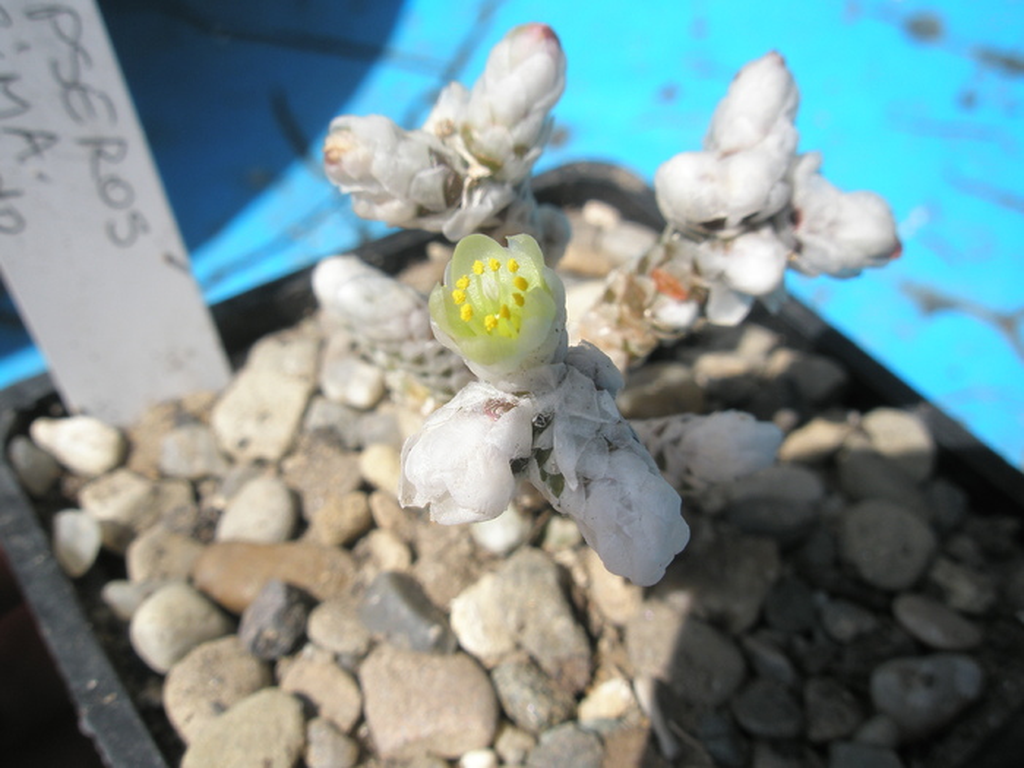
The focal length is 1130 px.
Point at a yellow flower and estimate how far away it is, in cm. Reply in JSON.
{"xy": [499, 303], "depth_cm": 5.9}
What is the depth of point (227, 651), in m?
0.088
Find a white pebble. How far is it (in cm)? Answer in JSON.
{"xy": [174, 625], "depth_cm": 8.7}
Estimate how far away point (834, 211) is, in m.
0.073
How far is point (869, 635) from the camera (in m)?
0.089
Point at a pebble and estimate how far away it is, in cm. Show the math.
Location: (266, 565)
Endpoints: (192, 572), (354, 566)
Apparent size = √((354 − 192)² + (572 − 566)²) = 162 px
Actual size ≈ 1.3 cm
Depth = focal length × actual size / apparent size = 1130 × 1.3 / 162 = 9.1 cm
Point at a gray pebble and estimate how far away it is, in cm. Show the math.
Location: (427, 702)
Endpoints: (360, 685), (496, 721)
Apparent size = √((496 − 360)² + (721 − 685)²) = 141 px
Actual size ≈ 1.0 cm
Depth = focal length × actual size / apparent size = 1130 × 1.0 / 141 = 8.0 cm
